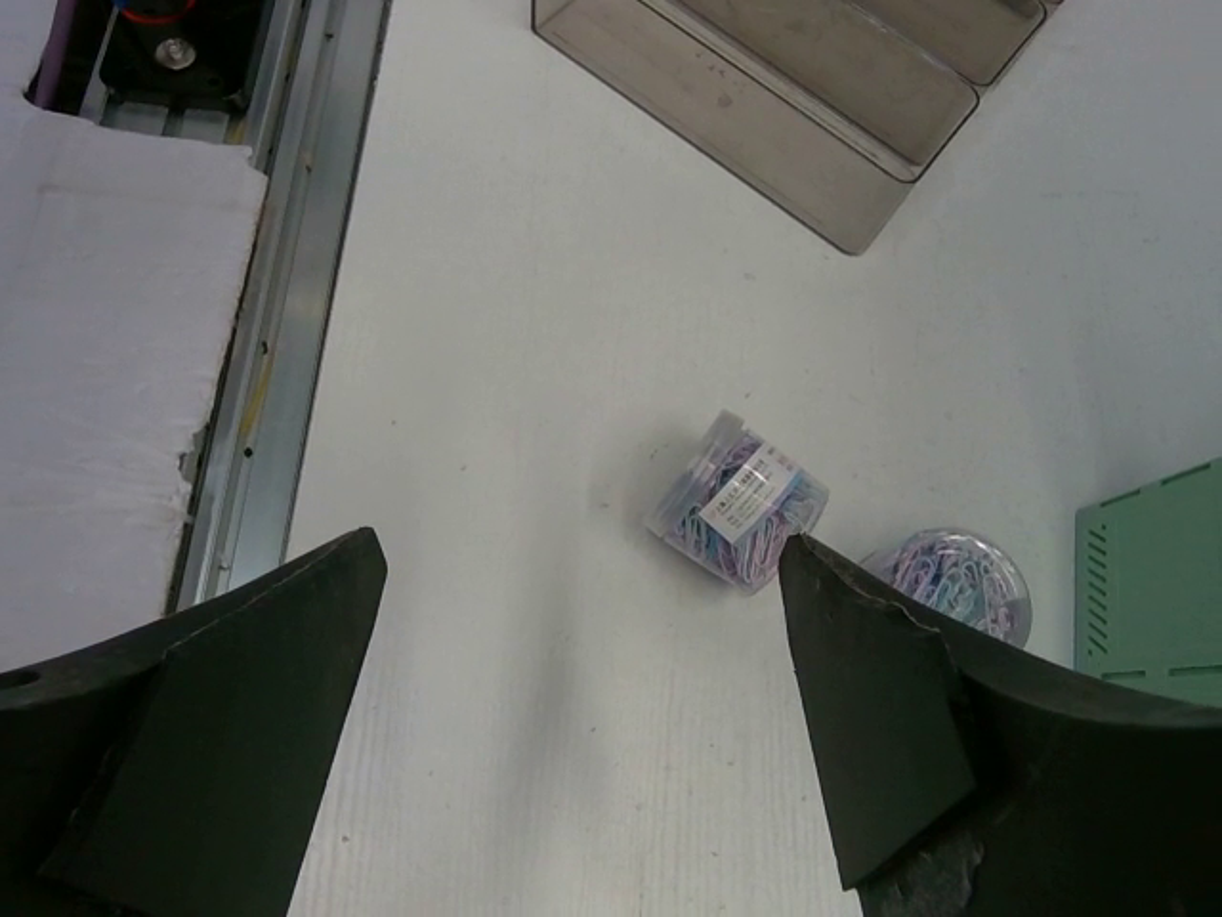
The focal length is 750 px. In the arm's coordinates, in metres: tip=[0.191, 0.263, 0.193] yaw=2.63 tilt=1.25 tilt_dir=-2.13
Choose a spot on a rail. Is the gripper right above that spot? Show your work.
Rail: at (287, 287)
Where the gripper would land: (534, 656)
Offset right in the image ≈ -0.127 m
Offset up in the image ≈ 0.169 m
Image right, in the arm's axes = (cos(yaw), sin(yaw)) = (cos(2.63), sin(2.63)) = (-0.872, 0.490)
Image up, in the arm's axes = (-sin(yaw), cos(yaw)) = (-0.490, -0.872)
Move = offset right × image right + offset up × image up = -0.127 × (-0.872, 0.490) + 0.169 × (-0.490, -0.872) = (0.028, -0.210) m
New position = tip + move = (0.191, 0.263) + (0.028, -0.210) = (0.219, 0.053) m
Length of the move = √(0.028² + (-0.210)²) = 0.212 m
Lined up (within 0.02 m)? 0.212 ≥ 0.02, so no
